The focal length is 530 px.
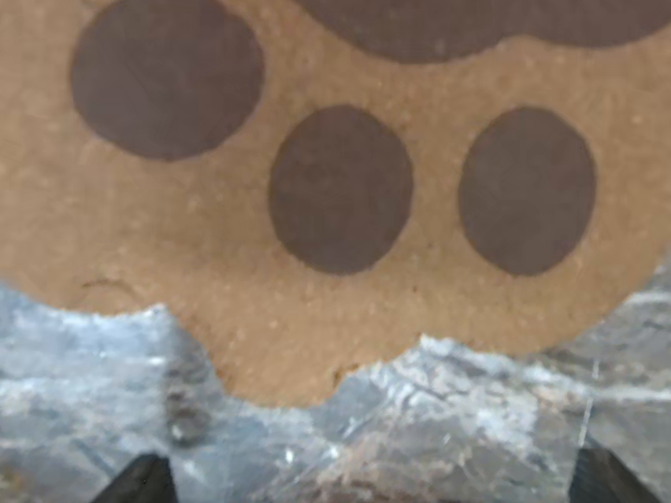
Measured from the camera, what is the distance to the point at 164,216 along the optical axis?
0.08 meters

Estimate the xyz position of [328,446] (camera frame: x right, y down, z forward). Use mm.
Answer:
(-1, 35, 110)

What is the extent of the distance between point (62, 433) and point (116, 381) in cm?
1.7

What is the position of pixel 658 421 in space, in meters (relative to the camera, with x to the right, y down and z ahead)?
(0.064, 0.031, 0.104)

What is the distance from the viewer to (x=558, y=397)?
102 mm

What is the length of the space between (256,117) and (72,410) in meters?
0.07

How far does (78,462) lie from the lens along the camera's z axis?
11.3 cm

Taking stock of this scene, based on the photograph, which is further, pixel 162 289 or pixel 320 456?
pixel 320 456

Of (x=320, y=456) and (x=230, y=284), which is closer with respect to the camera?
(x=230, y=284)

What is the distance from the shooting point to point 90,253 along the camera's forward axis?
0.265 ft

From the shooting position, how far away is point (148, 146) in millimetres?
73

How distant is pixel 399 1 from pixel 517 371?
67 mm

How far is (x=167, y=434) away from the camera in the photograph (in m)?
0.11

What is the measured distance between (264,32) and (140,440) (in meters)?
0.08

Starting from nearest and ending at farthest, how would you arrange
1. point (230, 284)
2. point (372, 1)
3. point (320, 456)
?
point (372, 1) < point (230, 284) < point (320, 456)

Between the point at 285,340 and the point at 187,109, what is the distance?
0.04 metres

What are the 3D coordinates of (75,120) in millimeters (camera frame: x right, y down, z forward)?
(-34, -16, 71)

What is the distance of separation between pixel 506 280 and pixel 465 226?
0.01 meters

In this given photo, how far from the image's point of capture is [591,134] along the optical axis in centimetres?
6.9

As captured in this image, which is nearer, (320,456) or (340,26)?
(340,26)

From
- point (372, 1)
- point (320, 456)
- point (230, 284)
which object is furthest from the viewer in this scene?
point (320, 456)

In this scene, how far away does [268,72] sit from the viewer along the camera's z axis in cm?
6.7

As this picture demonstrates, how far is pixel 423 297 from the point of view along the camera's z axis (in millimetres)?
83
